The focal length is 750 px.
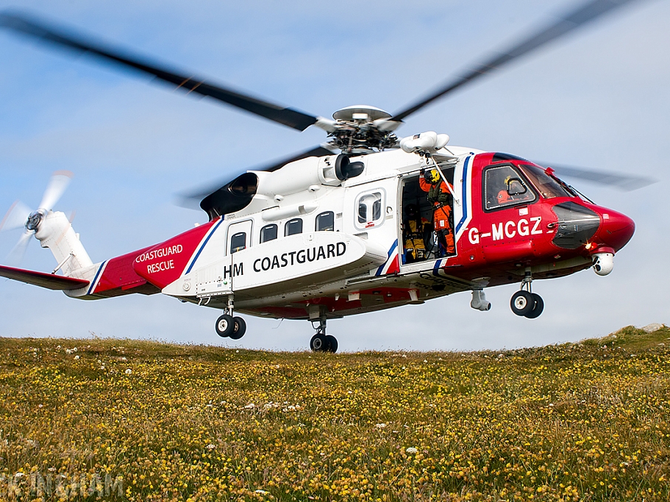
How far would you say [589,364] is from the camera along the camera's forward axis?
16542 millimetres

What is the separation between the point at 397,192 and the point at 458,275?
105 inches

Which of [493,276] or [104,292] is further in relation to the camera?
[104,292]

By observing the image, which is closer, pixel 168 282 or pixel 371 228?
pixel 371 228

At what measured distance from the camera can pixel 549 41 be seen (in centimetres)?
1413

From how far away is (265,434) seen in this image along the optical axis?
1010cm

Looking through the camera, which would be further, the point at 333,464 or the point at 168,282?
the point at 168,282

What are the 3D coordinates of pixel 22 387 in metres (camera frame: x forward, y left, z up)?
(13.81, 5.73, -2.51)

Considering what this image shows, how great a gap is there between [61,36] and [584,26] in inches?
391

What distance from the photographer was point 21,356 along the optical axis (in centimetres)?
1961

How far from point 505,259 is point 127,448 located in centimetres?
1132

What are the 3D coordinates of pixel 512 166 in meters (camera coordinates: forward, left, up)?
(18.34, -4.34, 2.07)

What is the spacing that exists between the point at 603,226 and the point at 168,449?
38.7ft

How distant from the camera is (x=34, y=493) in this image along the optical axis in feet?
24.6

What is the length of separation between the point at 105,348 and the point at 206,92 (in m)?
10.5

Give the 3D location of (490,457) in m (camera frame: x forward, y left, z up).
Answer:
(8.70, -1.81, -2.40)

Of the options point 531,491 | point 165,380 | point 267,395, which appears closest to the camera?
point 531,491

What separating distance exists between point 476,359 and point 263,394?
8150 millimetres

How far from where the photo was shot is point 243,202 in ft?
75.0

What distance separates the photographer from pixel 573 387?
13.1 m

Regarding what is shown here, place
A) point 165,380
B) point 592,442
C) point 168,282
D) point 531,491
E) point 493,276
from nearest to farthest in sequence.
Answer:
1. point 531,491
2. point 592,442
3. point 165,380
4. point 493,276
5. point 168,282

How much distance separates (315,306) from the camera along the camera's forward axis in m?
24.4

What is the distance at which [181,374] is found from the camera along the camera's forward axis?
1650 centimetres
